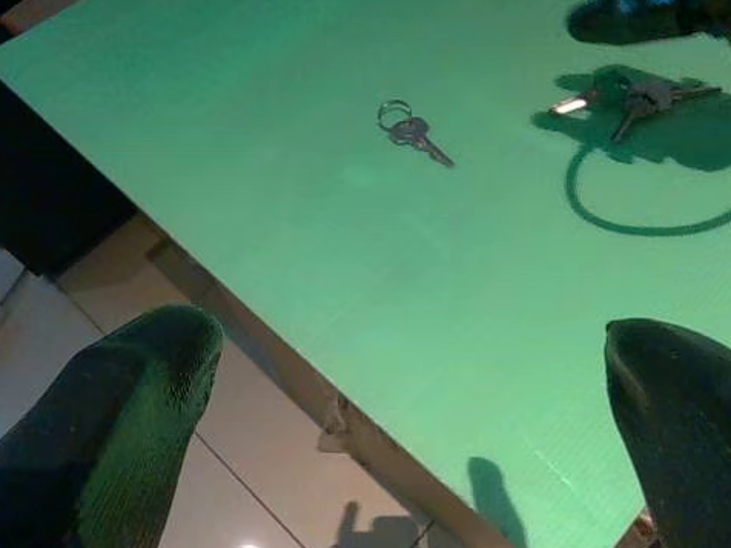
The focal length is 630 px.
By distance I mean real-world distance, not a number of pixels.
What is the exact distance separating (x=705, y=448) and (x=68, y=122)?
0.46 m

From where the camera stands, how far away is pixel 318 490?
2.561 ft

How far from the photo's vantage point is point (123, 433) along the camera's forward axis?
0.07 m

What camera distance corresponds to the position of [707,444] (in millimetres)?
72

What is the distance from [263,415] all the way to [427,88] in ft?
1.87

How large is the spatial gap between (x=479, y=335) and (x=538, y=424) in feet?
0.16

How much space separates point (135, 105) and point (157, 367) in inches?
15.93

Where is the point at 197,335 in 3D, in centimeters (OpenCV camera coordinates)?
(-2.5, 0.9, 9.3)

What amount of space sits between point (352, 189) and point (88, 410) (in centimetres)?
30.2

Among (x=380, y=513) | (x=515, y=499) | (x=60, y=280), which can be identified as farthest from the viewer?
(x=60, y=280)

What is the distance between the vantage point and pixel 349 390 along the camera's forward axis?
0.957 feet

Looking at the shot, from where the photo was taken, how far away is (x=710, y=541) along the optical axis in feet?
0.24

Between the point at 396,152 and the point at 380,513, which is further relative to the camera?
the point at 380,513

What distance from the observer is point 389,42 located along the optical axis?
1.431 ft

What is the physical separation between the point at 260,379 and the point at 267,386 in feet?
0.05

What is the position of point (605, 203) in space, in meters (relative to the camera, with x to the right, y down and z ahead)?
(0.127, -0.037, 0.331)

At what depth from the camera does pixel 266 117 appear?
409 mm

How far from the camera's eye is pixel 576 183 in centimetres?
34.1

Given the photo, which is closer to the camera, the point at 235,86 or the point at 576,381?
the point at 576,381

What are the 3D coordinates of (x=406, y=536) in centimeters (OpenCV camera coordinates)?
(4.9, 31.7, 74.2)

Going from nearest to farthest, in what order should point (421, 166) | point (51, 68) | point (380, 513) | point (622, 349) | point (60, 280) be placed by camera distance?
point (622, 349)
point (421, 166)
point (51, 68)
point (380, 513)
point (60, 280)

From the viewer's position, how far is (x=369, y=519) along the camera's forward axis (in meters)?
0.76
